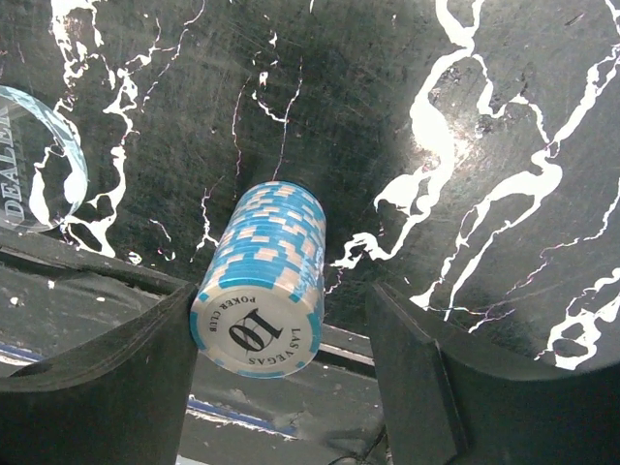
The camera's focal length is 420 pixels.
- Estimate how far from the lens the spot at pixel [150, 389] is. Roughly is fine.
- 9 cm
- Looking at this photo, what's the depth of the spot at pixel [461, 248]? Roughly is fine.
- 18 cm
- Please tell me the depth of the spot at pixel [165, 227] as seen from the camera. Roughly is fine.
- 19 cm
